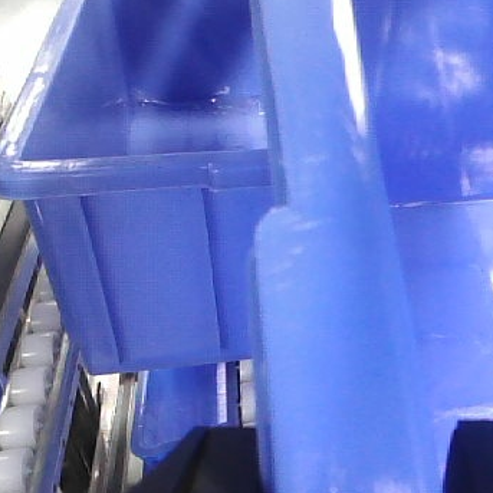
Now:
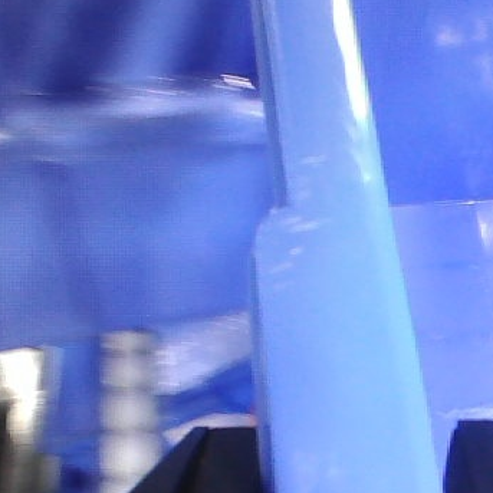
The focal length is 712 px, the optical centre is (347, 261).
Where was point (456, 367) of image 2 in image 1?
[454, 368]
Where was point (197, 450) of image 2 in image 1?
on the gripper
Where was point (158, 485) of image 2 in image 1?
on the gripper
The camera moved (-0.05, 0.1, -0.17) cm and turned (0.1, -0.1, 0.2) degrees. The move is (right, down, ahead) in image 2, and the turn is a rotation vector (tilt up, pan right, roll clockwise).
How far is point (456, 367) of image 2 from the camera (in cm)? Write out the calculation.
In image 1: (454, 368)
Lens distortion: small
Without the rotation = (454, 368) rotated by (-0.1, 0.1, -0.2) degrees = (456, 369)
Disparity in y = 369 − 367 = 2 px, too small to triangulate
Estimated depth ≈ 29.1 cm
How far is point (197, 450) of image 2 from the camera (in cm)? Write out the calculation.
In image 1: it moves with the camera, so can't triangulate
Estimated depth ≈ 10.1 cm
